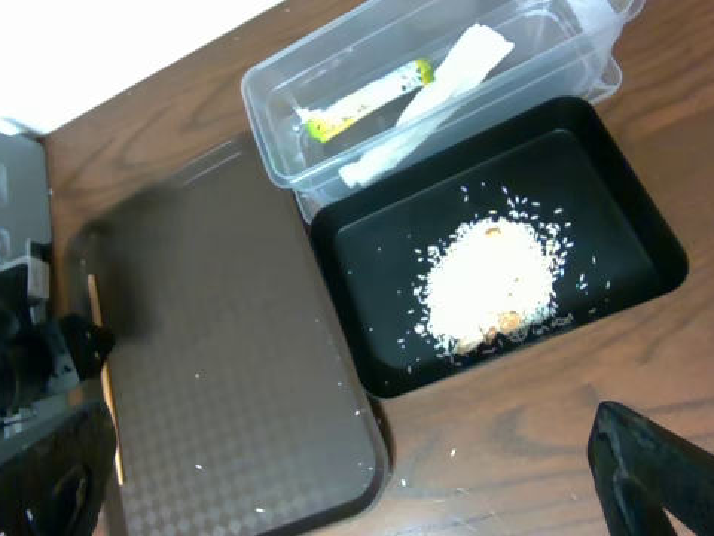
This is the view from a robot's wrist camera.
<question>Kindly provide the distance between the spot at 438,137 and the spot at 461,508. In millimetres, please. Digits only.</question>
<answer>319</answer>
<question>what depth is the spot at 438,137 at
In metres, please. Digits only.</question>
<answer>0.441</answer>
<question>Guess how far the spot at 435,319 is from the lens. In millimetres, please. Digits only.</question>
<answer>441</answer>
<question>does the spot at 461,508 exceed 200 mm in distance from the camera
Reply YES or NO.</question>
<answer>YES.</answer>
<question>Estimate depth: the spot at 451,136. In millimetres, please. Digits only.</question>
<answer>446</answer>
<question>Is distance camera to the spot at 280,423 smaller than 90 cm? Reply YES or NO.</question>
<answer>YES.</answer>
